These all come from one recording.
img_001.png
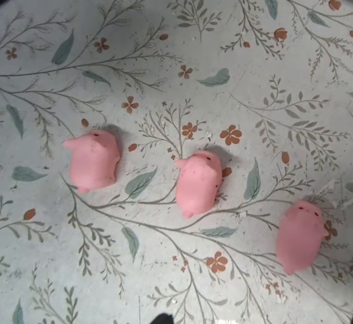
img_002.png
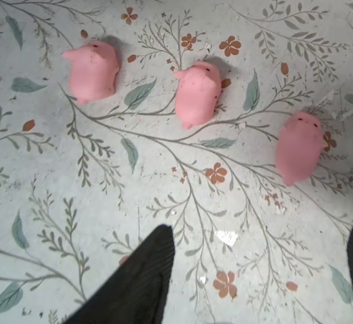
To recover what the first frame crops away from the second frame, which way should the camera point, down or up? Down
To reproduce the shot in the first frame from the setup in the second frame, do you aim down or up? Up
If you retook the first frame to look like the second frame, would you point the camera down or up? Down
